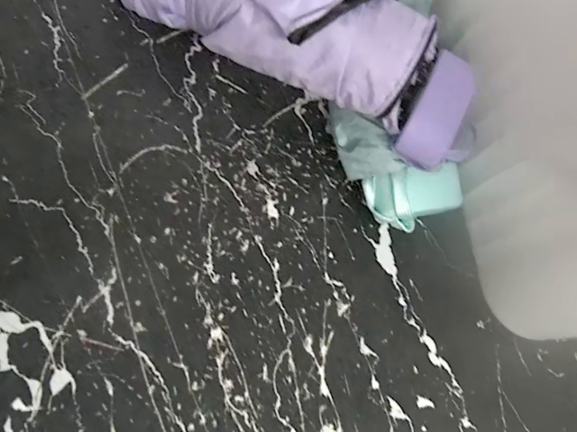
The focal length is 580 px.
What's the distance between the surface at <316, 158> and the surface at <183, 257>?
about 90 mm
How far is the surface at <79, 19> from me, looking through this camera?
about 287 mm
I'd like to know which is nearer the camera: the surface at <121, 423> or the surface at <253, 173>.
the surface at <121, 423>
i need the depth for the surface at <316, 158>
about 315 mm
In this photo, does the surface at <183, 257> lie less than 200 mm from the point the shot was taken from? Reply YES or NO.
NO
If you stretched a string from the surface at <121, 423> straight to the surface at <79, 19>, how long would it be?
about 176 mm
